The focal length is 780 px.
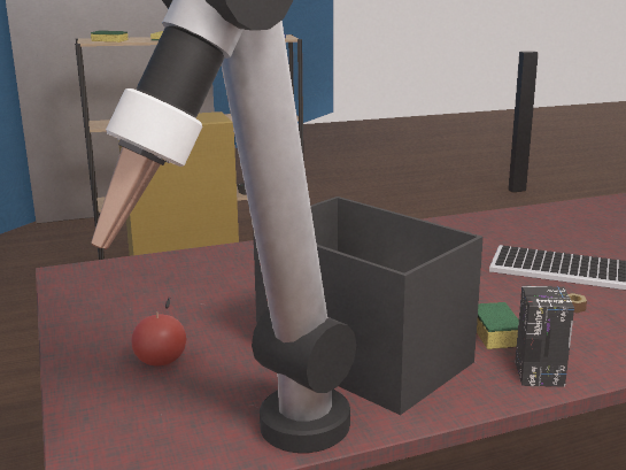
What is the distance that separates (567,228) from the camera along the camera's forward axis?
1.85m

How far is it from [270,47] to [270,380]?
57.5 cm

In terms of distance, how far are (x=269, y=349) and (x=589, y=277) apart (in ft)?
2.61

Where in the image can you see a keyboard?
(582,269)

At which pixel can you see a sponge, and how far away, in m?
(496, 325), 1.300 m

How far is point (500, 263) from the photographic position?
1.61 meters

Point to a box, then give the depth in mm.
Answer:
[543, 336], 1161 mm

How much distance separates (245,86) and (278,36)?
65 mm

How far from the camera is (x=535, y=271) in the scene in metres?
1.57

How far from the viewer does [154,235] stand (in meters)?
2.48

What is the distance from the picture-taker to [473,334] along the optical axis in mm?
1241

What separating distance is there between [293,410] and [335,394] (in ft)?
0.28

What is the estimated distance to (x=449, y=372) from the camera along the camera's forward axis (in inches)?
47.65

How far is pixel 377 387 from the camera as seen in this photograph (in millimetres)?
1147

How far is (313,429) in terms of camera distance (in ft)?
3.42

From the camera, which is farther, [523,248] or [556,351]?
[523,248]

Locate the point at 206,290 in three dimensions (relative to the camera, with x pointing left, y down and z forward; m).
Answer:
(0.206, 0.107, 1.545)

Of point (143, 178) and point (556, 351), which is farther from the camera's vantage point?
point (556, 351)

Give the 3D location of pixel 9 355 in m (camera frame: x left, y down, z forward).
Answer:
(0.997, 0.398, 2.685)

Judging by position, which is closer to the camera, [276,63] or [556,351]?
[276,63]
